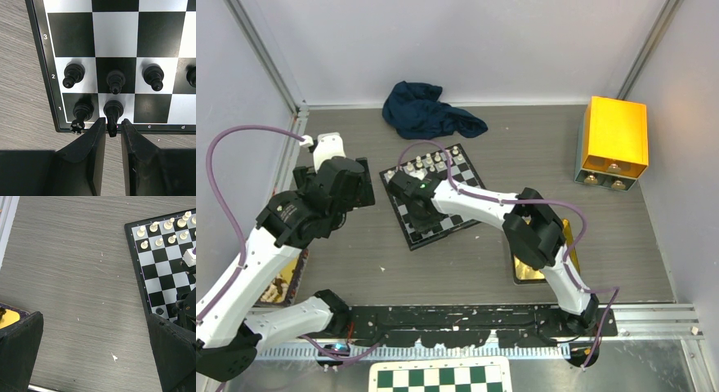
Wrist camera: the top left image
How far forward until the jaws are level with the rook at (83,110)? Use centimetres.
Close to 1.0 cm.
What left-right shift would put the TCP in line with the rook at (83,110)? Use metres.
My estimate is 0.026 m left.
